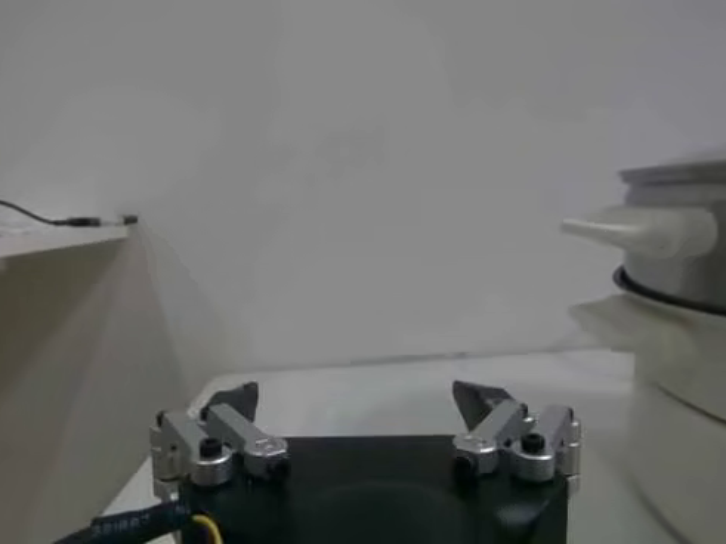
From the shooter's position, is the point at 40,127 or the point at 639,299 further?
the point at 40,127

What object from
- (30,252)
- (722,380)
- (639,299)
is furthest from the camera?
(30,252)

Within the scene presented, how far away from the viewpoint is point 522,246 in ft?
2.037

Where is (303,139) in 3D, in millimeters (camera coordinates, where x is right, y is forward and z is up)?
(-74, 600, 164)

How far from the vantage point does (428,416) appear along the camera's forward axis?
1.570ft

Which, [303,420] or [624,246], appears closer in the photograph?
[624,246]

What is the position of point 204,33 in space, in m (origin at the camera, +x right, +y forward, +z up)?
(-0.193, 0.581, 0.291)

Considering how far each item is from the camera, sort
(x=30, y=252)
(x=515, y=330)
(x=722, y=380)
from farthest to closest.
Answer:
(x=515, y=330), (x=30, y=252), (x=722, y=380)

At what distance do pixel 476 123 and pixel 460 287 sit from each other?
0.662 ft

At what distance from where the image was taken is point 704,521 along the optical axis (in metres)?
0.270

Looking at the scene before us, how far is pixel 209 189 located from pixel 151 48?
186 mm

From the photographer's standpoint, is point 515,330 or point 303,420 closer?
point 303,420

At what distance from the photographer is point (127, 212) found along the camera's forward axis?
1.995ft

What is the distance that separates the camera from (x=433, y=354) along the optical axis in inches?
25.10

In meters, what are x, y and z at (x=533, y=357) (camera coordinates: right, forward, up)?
(0.212, 0.621, -0.107)

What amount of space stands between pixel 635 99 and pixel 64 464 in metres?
0.871

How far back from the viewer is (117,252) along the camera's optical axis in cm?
61.2

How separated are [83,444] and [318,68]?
0.587 m

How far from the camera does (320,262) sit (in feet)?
2.037

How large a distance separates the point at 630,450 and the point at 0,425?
74.6cm

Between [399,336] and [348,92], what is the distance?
31.1 cm

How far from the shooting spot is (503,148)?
0.603m

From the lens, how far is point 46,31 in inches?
22.82
